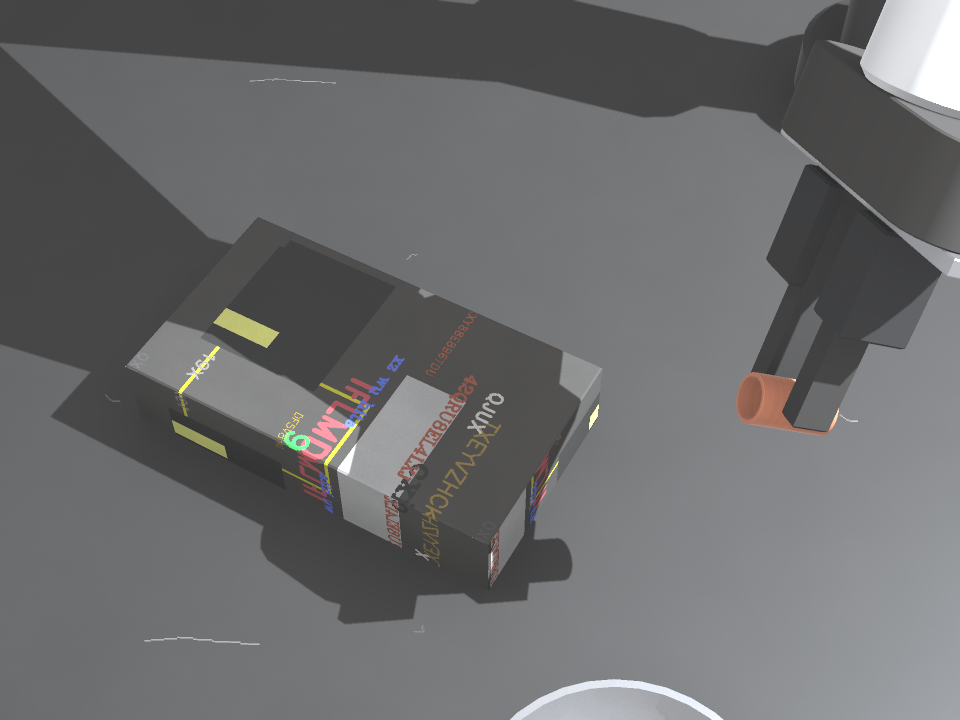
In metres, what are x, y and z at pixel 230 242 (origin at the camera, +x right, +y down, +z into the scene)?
(-0.121, -0.057, 0.716)

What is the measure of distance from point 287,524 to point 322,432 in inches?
1.84

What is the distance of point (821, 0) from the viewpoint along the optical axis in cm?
82.5

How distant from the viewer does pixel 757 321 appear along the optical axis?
27.01 inches

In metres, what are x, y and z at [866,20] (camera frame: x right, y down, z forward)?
(0.188, -0.165, 0.719)

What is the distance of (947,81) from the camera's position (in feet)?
1.486

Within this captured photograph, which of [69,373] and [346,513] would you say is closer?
[346,513]

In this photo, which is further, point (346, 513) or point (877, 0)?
point (877, 0)

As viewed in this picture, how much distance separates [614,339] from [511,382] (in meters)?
0.082

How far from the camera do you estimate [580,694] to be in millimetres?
544

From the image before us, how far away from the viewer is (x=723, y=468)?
0.637 meters

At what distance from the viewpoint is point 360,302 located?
2.110 feet

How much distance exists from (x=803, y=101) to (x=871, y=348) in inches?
7.85

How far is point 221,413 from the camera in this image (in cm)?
60.8

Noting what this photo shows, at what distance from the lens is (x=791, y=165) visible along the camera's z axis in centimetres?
74.7

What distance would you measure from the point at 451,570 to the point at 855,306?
21.1 centimetres

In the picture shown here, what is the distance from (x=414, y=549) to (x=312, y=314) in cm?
11.2

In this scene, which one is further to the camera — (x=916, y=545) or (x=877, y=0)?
(x=877, y=0)

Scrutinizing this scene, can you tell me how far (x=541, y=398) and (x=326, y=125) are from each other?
23.1cm

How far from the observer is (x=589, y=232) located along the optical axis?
720 mm

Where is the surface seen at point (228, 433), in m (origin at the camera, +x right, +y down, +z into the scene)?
(-0.105, 0.031, 0.618)
